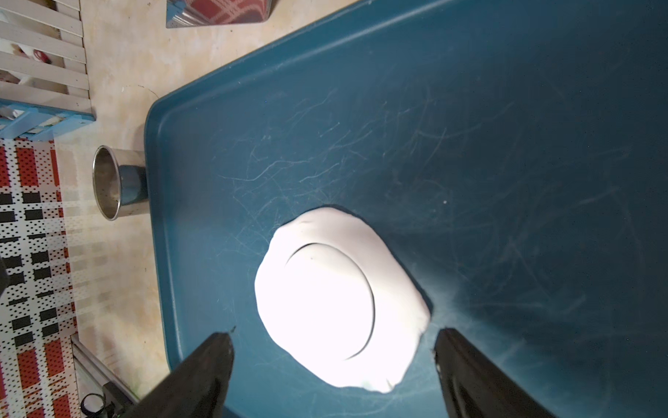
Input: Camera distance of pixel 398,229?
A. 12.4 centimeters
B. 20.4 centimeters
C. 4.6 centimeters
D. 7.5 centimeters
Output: A
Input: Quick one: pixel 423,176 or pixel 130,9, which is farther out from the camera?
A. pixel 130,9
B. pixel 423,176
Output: A
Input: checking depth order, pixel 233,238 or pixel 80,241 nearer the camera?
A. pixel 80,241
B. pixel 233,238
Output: B
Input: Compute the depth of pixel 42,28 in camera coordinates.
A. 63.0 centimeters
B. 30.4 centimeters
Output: B
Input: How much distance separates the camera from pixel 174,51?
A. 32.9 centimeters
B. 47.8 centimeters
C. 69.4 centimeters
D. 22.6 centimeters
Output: D
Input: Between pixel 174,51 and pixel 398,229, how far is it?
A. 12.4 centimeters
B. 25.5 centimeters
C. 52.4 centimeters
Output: B
